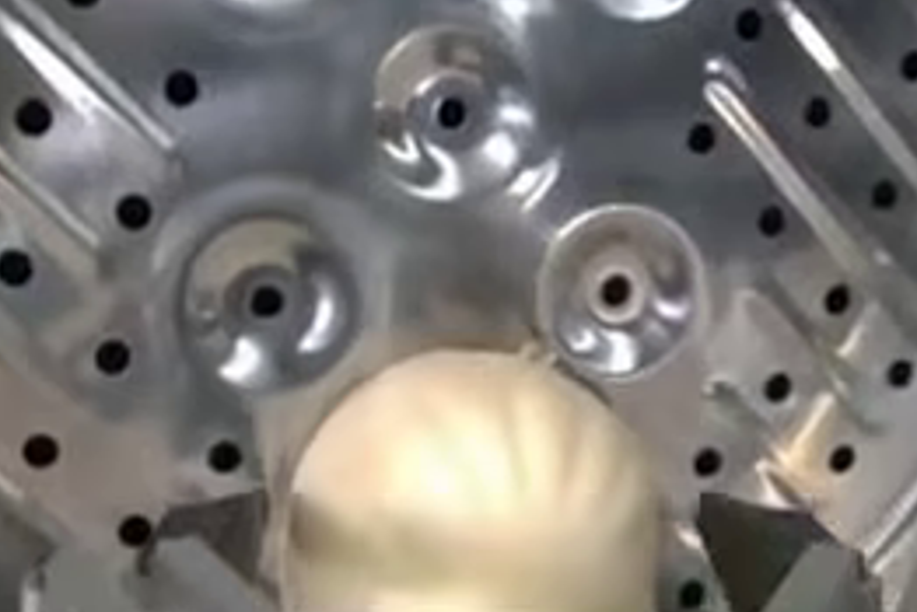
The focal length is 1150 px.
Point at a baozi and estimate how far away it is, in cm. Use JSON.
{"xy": [467, 491], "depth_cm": 22.6}
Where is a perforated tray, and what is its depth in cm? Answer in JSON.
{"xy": [456, 19], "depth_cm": 21.7}
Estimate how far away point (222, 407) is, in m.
0.220
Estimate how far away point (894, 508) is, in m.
0.256
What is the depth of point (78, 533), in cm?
21.8
